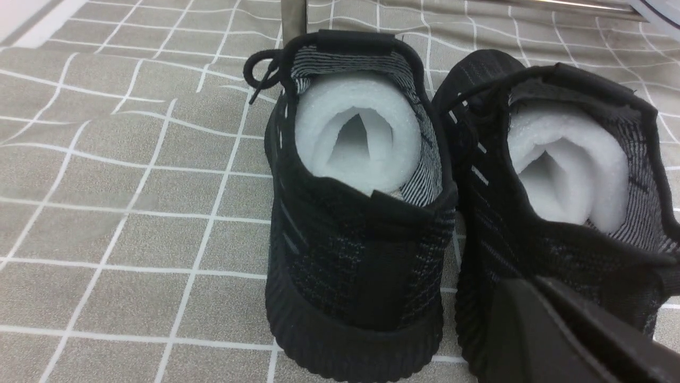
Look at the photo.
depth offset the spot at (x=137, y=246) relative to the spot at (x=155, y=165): -46 mm
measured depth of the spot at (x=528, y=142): 233 mm
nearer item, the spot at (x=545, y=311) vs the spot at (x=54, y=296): The spot at (x=545, y=311)
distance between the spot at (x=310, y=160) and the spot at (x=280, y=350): 94 mm
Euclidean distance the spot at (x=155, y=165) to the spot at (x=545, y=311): 268 mm
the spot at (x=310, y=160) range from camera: 244 mm
